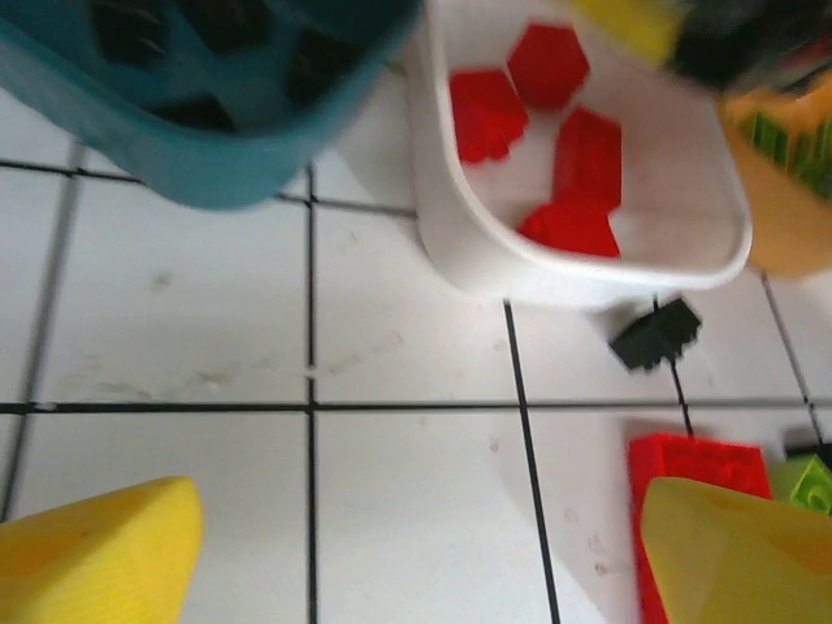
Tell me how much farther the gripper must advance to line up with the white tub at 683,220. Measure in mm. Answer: About 204 mm
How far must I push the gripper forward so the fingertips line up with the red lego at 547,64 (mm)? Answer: About 264 mm
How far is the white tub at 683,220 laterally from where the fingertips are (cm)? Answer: 14.4 cm to the right
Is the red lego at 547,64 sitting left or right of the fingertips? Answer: Right
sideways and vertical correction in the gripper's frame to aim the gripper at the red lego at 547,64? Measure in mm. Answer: 75 mm to the right / 71 mm up
